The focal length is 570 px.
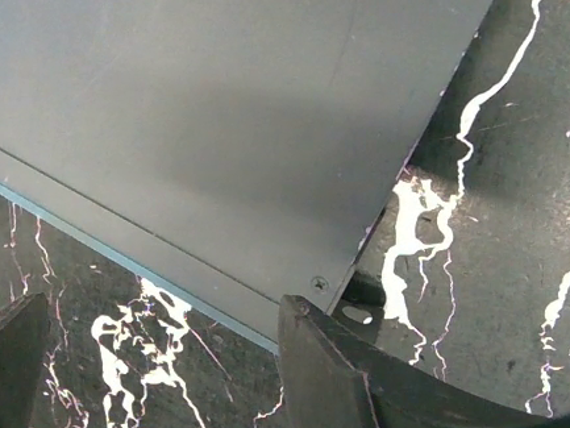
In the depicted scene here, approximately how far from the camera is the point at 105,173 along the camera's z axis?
0.196 meters

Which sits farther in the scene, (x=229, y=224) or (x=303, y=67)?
(x=229, y=224)

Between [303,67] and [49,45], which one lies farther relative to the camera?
[49,45]

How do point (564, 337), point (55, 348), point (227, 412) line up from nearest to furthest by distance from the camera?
point (564, 337) → point (227, 412) → point (55, 348)

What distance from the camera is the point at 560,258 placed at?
20.1 cm

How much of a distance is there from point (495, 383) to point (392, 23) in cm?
14.4

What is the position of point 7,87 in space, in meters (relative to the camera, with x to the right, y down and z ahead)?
(-0.101, -0.047, 0.197)

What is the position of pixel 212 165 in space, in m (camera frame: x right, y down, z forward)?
(-0.023, -0.015, 0.180)

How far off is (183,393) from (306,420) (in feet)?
0.608

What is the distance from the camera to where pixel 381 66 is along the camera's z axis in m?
0.154

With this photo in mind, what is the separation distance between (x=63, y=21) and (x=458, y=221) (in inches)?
5.85

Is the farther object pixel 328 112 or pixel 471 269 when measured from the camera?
pixel 471 269

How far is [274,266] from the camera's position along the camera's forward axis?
7.36 inches

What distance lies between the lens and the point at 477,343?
0.727 feet

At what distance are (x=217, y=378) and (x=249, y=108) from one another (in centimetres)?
15.3

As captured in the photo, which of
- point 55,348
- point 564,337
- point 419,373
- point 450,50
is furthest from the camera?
point 55,348

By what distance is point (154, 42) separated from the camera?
0.564 ft

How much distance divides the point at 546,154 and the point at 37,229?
0.742ft

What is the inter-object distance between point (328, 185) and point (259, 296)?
4.8 cm

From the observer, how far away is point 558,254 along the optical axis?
20.1 cm

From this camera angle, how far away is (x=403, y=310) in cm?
22.7

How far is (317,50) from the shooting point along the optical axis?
157 mm

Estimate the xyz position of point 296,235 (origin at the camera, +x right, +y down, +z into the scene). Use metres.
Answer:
(0.003, 0.007, 0.180)
